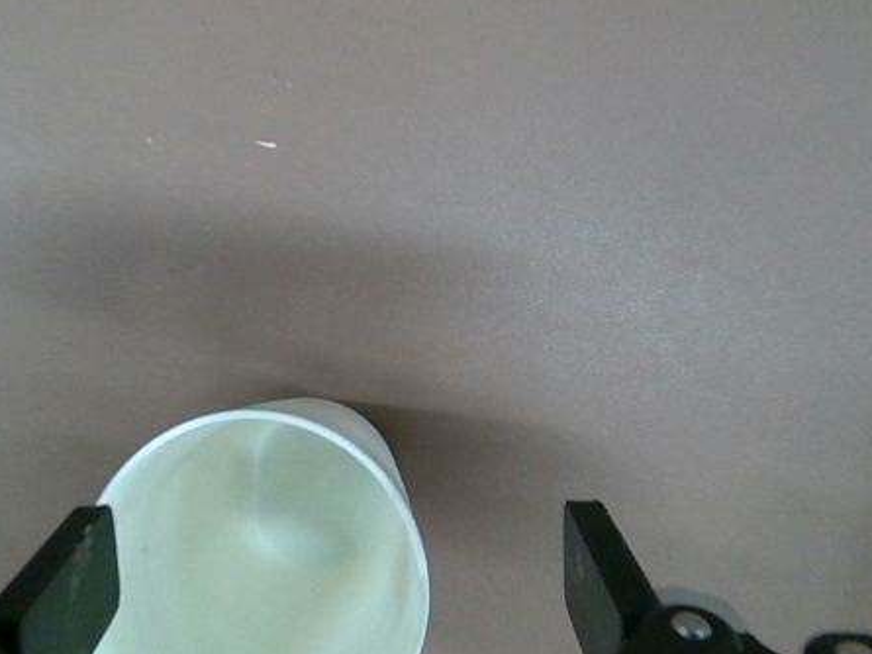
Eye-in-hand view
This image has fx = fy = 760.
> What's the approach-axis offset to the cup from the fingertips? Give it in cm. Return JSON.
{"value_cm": 6.2}
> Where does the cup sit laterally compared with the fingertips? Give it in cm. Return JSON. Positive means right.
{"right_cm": -2.4}
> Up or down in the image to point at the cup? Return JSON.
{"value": "down"}
